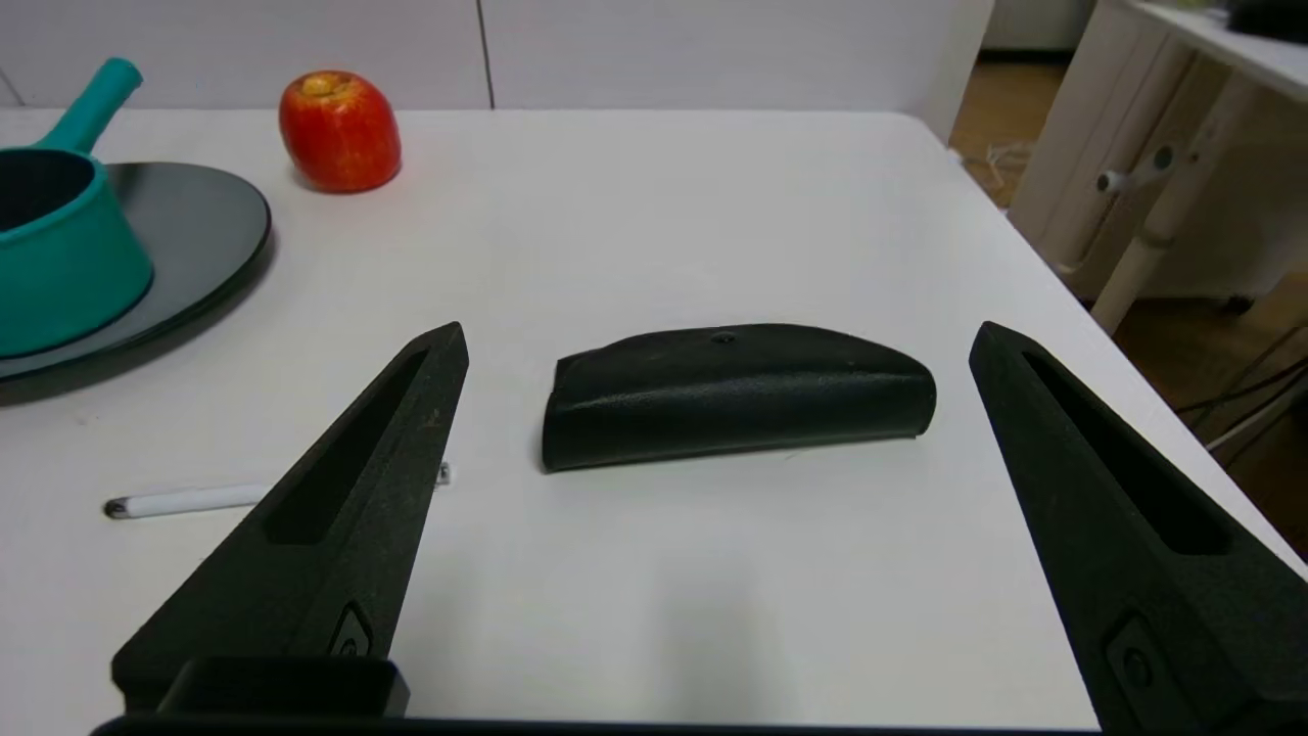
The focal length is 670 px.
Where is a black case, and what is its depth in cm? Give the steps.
Location: (735, 394)
Opposite edges: (546, 407), (929, 371)
Size in pixels = √((929 - 546)² + (407 - 371)²) = 385 px
Actual size ≈ 17.2 cm
Distance from the camera = focal length × actual size / size in pixels = 670 × 17.2 / 385 = 29.9 cm
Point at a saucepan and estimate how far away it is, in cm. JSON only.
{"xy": [57, 255], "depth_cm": 31.8}
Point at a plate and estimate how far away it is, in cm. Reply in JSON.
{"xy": [198, 220], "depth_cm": 42.0}
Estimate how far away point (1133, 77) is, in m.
1.352
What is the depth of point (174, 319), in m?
0.337
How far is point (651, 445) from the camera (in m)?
0.287
